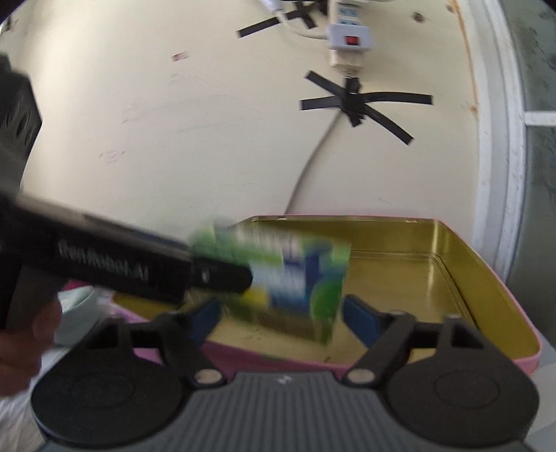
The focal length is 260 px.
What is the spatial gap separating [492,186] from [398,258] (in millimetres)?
233

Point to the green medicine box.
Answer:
[295,277]

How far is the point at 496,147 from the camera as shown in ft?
1.04

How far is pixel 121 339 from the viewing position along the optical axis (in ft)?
0.22

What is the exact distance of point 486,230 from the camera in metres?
0.38

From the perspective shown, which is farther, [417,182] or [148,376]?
[417,182]

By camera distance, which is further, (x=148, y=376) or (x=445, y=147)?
(x=445, y=147)

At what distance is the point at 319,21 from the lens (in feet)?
1.08

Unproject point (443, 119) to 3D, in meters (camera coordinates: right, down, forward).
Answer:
(0.281, -0.214, 0.359)

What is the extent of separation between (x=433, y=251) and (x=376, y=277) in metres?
0.11

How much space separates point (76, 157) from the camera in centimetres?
47.3

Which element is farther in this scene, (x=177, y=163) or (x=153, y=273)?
(x=177, y=163)

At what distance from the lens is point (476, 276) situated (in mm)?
191

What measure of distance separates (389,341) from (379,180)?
390 mm

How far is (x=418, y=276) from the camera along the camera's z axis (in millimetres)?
322

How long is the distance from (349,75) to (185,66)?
0.30 meters

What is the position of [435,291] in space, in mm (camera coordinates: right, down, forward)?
(189, 64, 280)

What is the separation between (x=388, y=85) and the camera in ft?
1.17
